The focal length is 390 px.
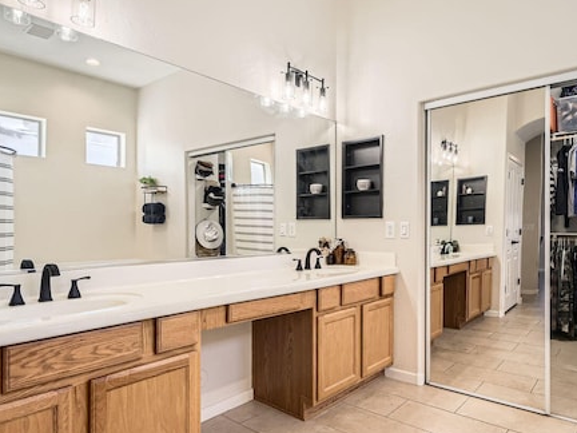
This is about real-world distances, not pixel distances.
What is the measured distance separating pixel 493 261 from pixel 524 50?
144 cm

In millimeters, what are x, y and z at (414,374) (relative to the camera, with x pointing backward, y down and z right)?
(-2828, 1204, 964)

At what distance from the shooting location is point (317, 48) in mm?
3246

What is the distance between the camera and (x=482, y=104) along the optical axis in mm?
2676

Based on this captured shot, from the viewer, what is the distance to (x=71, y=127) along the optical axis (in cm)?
198

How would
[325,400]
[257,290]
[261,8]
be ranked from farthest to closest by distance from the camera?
1. [261,8]
2. [325,400]
3. [257,290]

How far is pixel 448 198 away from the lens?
2905 millimetres

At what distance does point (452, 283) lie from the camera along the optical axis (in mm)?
3022

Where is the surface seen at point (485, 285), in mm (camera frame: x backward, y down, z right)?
(-2884, 536, 1536)

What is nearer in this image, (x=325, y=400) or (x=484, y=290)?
(x=325, y=400)

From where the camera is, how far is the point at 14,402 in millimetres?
1231

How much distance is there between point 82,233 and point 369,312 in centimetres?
185

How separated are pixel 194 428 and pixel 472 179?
243 centimetres

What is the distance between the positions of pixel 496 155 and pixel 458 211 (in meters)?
0.48

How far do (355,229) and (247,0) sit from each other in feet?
6.08

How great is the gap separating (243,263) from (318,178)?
3.38 ft

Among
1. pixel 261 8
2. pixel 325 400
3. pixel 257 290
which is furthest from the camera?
pixel 261 8

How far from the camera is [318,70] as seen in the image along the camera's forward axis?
128 inches

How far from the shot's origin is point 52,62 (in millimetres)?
1921

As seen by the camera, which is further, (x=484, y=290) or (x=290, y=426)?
(x=484, y=290)

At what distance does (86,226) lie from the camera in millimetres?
2006

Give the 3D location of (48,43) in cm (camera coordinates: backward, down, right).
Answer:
(-190, -79, -109)
